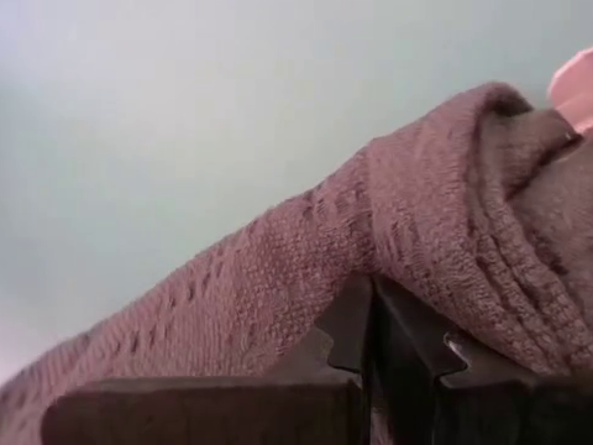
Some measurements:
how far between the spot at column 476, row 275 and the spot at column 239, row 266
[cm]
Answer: approx. 6.6 cm
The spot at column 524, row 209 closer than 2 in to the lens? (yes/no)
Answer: no
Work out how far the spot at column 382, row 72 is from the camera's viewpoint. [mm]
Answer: approx. 101 mm
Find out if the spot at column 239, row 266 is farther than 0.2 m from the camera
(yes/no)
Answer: no
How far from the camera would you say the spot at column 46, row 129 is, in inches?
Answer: approx. 7.7 in
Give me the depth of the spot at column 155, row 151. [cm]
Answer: approx. 15.2 cm
